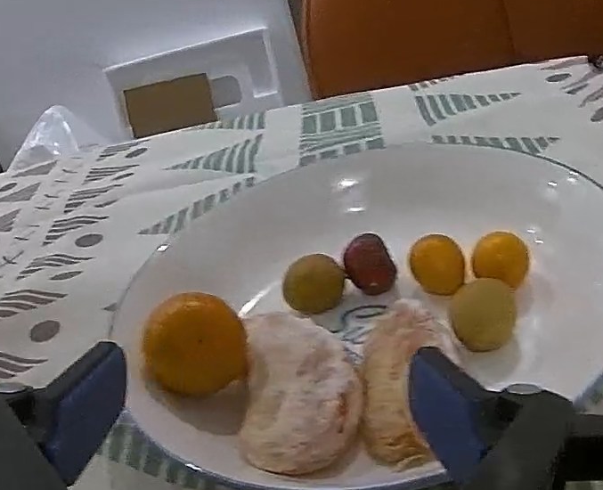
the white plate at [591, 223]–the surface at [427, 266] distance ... 0.07 metres.
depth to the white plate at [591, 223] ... 0.25 metres.
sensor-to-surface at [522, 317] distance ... 0.25 metres.
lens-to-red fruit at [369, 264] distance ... 0.28 metres.
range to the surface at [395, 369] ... 0.23 metres.
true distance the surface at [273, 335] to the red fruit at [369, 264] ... 0.05 metres.
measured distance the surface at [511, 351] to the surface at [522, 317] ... 0.02 metres.
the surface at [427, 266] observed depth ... 0.27 metres.
